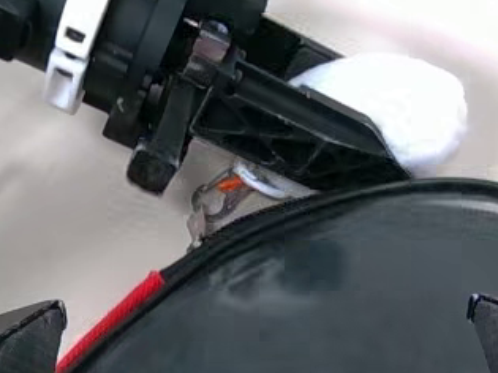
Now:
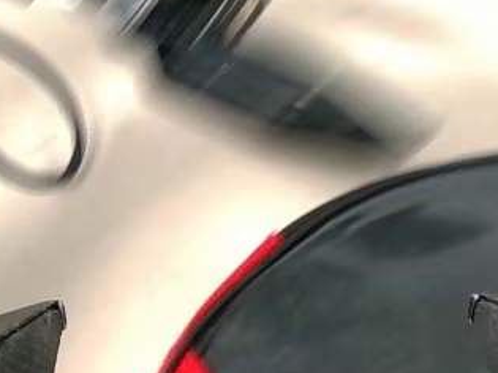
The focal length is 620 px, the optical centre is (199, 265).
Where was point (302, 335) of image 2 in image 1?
out of view
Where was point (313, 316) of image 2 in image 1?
out of view
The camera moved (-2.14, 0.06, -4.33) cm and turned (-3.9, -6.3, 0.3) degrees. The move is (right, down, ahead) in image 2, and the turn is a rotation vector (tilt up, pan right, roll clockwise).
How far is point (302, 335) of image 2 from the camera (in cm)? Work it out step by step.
Match in image 1: out of view, so can't triangulate
Depth ≈ 21.1 cm
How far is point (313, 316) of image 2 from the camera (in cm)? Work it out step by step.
Match in image 1: out of view, so can't triangulate
Depth ≈ 21.4 cm
